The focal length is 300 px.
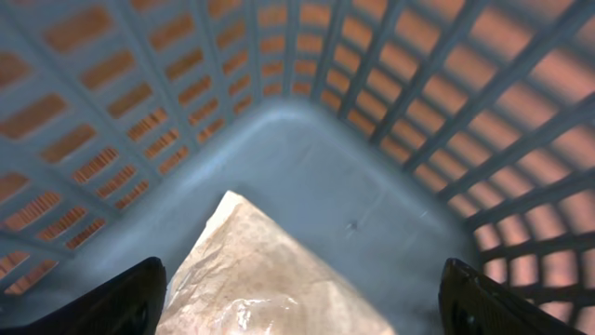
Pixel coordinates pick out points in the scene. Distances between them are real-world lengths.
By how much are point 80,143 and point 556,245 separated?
0.267m

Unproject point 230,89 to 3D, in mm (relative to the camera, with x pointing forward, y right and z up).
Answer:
(219, -50, 57)

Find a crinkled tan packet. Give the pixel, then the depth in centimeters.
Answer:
[270, 270], 21.7 centimeters

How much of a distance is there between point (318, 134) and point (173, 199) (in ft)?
0.428

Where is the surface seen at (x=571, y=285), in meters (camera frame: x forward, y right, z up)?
(0.159, 0.145, -0.062)

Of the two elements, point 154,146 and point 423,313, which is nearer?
point 154,146

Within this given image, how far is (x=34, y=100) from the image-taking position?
12.1 cm

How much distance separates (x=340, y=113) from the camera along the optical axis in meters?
0.253

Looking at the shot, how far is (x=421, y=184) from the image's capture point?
24.8cm

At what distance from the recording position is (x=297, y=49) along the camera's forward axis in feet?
0.721

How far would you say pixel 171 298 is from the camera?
20.1 cm

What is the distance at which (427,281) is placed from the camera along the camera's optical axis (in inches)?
9.00

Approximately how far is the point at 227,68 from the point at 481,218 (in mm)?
214

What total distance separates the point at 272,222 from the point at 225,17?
142mm

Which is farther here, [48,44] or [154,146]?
[154,146]

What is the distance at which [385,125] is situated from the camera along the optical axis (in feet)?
0.756

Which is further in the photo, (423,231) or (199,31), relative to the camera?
(423,231)

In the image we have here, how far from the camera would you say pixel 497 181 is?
0.654 ft
